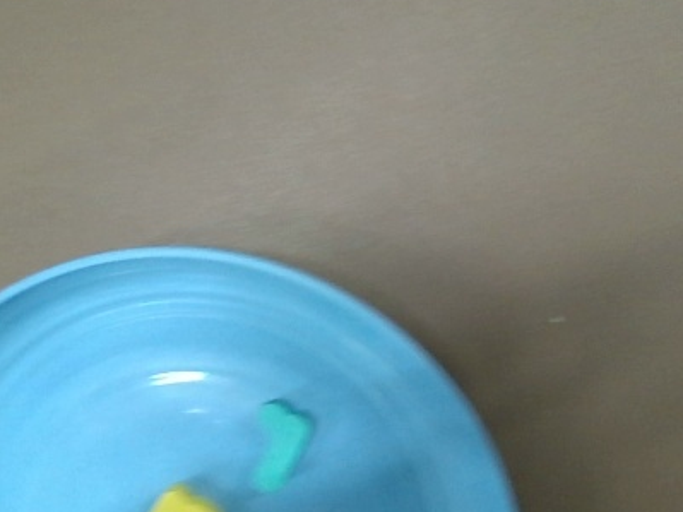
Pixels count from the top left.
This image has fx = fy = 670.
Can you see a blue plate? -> yes
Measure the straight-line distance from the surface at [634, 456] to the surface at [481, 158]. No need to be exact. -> roughly 10 cm
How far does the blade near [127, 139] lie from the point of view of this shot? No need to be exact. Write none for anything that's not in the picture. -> none
